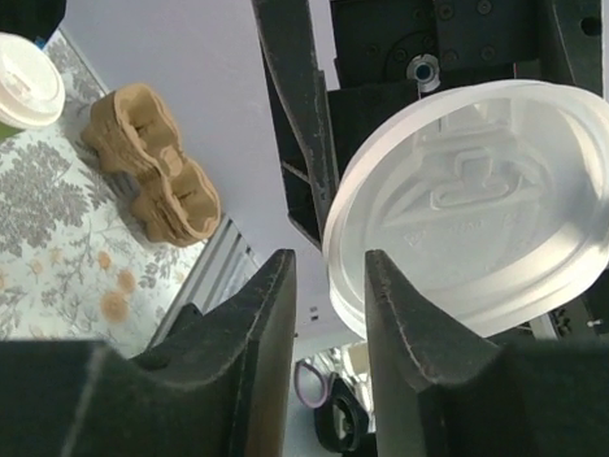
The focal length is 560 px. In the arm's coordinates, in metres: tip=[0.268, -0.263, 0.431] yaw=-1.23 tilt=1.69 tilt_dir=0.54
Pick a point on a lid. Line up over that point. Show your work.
Lid: at (488, 182)
Where the gripper would land: left of the picture
Error right in the picture: about 0.013 m
Error up in the picture: about 0.018 m
Picture right, in the arm's axes = (cos(yaw), sin(yaw)) = (cos(-1.23), sin(-1.23)) = (0.334, -0.942)
Picture up, in the arm's axes = (-sin(yaw), cos(yaw)) = (0.942, 0.334)
Move = error right * picture right + error up * picture up = 0.013 * (0.334, -0.942) + 0.018 * (0.942, 0.334) = (0.021, -0.006) m
Goal = tip + move = (0.268, -0.263) + (0.021, -0.006) = (0.289, -0.269) m
Length of the move = sqrt(0.021^2 + (-0.006)^2) = 0.022 m
Lined up before moving (within 0.02 m)? 0.022 >= 0.02, so no
